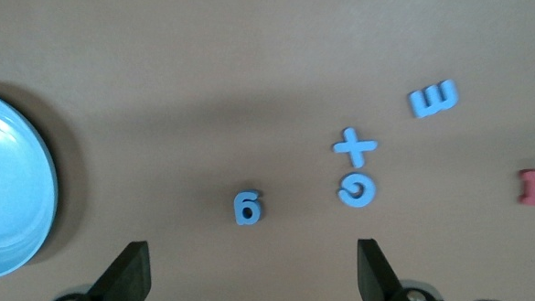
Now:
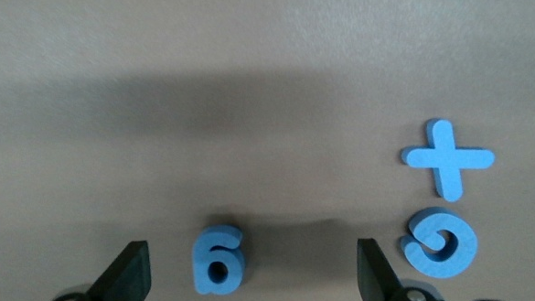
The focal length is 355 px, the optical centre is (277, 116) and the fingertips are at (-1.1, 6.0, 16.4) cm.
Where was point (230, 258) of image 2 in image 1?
[253, 205]
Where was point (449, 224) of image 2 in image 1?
[359, 179]
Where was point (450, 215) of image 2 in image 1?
[359, 174]
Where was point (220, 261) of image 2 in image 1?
[248, 207]
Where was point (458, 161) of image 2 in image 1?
[359, 147]
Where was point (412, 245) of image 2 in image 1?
[342, 191]
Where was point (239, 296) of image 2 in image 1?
[259, 224]
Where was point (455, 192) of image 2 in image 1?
[360, 163]
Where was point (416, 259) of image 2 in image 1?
[345, 198]
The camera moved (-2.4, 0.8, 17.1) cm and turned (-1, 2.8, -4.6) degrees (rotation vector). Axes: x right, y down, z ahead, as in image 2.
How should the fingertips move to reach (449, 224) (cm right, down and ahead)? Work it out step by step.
In image 1: (359, 179)
Lens distortion: small
With the camera's turn undone = (359, 179) rotated by (1, -2.8, 4.6) degrees = (336, 178)
Shift in x = 336 − 449 = -113 px
Pixels from centre = 336 − 277 = 59 px
Depth = (focal length × move right − pixels from centre × move ahead) / shift = (355 × (-2.4) − 59 × 17.1) / (-113) = (-852 − 1008.9) / (-113) = -1860.9 / (-113) = 16.5 cm
Right of the camera = (x − centre x) × depth / focal length = (449 − 277) × 16.5 / 355 = 8.0 cm
Down from the camera = (y − centre y) × depth / focal length = (224 − 116) × 16.5 / 355 = 5.0 cm
From the fingertips = (right, down, depth) − fingertips = (8.0, 5.0, 16.5) − (-1.1, 6.0, 16.4) = (9.1, -1.0, 0.1) cm
Between the fingers? no
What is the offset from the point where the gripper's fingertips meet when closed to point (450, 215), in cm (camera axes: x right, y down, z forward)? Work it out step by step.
In image 1: (359, 174)
Lens distortion: small
With the camera's turn undone = (359, 174) rotated by (1, -2.8, 4.6) degrees = (336, 173)
Shift in x = 336 − 450 = -114 px
Pixels from centre = 336 − 277 = 59 px
Depth = (focal length × move right − pixels from centre × move ahead) / shift = (355 × (-2.4) − 59 × 17.1) / (-114) = (-852 − 1008.9) / (-114) = -1860.9 / (-114) = 16.3 cm
Right of the camera = (x − centre x) × depth / focal length = (450 − 277) × 16.3 / 355 = 7.9 cm
Down from the camera = (y − centre y) × depth / focal length = (215 − 116) × 16.3 / 355 = 4.5 cm
From the fingertips = (right, down, depth) − fingertips = (7.9, 4.5, 16.3) − (-1.1, 6.0, 16.4) = (9.0, -1.5, -0.1) cm
Between the fingers? no
